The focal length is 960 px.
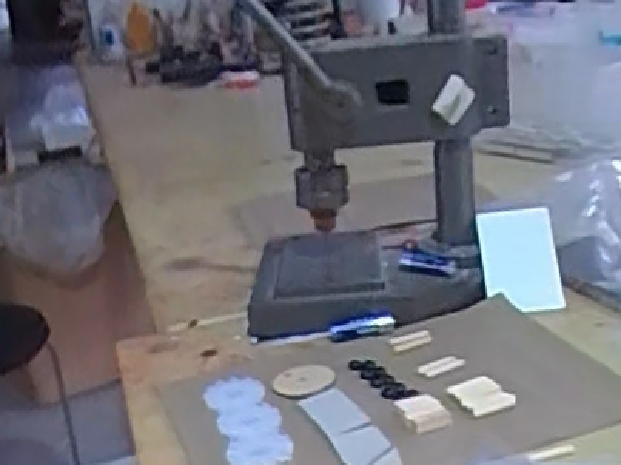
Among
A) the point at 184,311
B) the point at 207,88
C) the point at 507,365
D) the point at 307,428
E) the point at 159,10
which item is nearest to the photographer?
the point at 307,428

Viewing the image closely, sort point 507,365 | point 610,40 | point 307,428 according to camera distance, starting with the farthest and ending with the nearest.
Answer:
point 610,40 → point 507,365 → point 307,428

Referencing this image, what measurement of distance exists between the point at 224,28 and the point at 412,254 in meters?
1.55

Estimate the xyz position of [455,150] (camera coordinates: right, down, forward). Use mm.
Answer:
(112, -63, 740)

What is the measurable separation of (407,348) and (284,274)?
14.9cm

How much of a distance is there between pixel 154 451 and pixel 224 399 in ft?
0.21

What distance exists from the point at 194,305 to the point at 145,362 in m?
0.12

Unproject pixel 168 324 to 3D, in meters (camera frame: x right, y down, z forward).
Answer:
(-0.116, 0.076, 0.794)

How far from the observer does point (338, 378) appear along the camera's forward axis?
25.91 inches

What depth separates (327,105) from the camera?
739 mm

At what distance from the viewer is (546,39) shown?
1.36 meters

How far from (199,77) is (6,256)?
2.032 feet

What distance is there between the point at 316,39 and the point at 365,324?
224mm

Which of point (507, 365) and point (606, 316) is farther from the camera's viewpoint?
point (606, 316)

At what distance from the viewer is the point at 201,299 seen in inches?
33.00

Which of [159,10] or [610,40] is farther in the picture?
[159,10]

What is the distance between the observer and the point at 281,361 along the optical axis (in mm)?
704

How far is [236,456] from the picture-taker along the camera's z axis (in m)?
0.57

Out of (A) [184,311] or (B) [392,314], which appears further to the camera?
(A) [184,311]

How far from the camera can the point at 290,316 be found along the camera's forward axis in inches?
29.74

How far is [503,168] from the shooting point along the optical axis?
3.958ft

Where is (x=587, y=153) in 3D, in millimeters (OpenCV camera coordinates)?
(365, -104, 1256)

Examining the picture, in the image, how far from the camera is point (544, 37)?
134.8 centimetres
